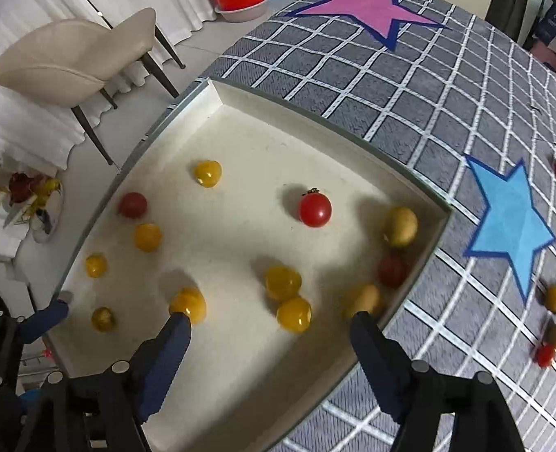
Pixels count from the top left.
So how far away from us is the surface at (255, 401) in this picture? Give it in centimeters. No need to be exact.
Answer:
14
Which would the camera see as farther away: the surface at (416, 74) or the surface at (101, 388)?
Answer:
surface at (416, 74)
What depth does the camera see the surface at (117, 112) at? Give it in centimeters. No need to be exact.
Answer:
106
